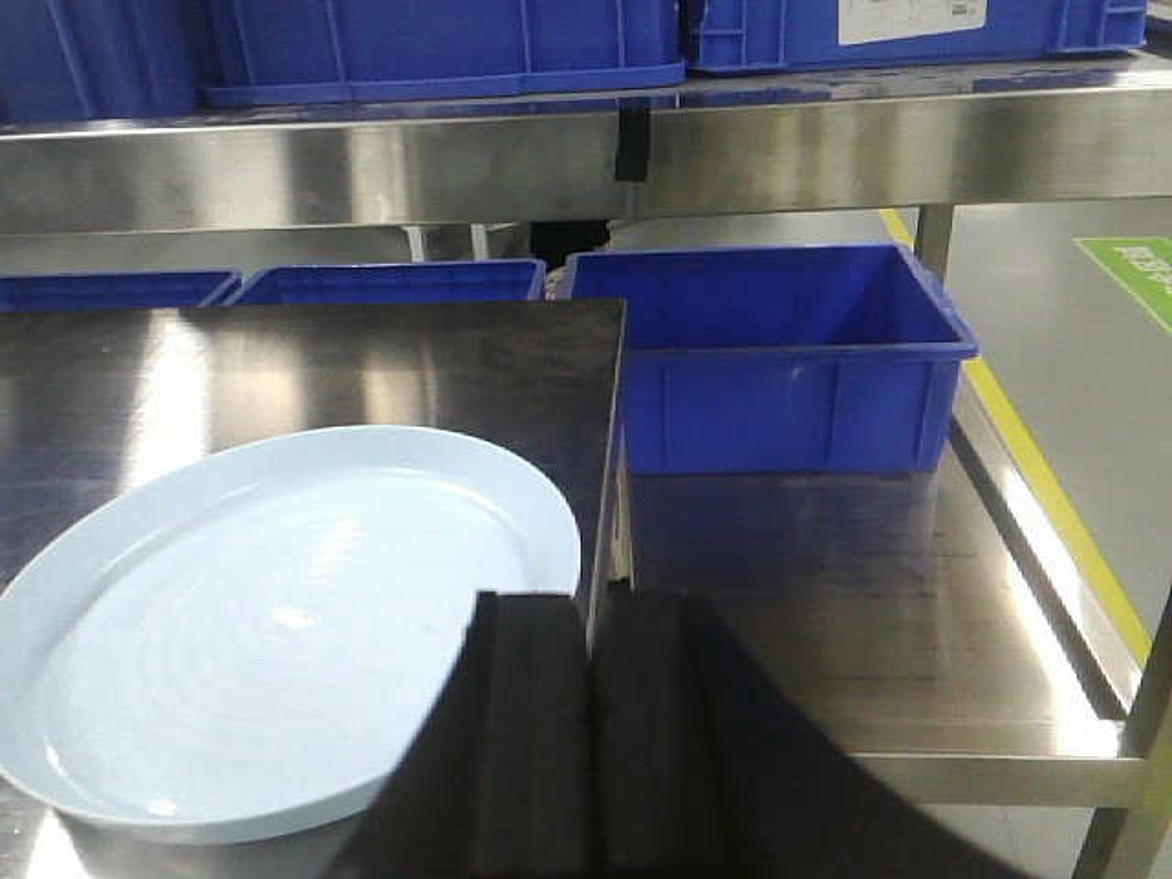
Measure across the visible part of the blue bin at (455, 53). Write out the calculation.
Real size: about 33.2 cm
Endpoints: (220, 53), (678, 53)
Size in pixels = 678 - 220 = 458 px
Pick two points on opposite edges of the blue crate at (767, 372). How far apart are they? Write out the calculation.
Real size: about 29.5 cm
Endpoints: (766, 250), (768, 472)
Size in pixels = sqrt((768 - 766)^2 + (472 - 250)^2) = 222 px
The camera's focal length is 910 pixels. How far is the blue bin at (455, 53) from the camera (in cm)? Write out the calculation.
Depth = focal length * real size / size in pixels = 910 * 33.2 / 458 = 66.0 cm
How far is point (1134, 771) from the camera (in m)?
0.713
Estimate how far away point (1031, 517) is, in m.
0.992
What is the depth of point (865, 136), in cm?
49.0
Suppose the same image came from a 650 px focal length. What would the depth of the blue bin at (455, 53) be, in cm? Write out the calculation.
Depth = focal length * real size / size in pixels = 650 * 33.2 / 458 = 47.1 cm
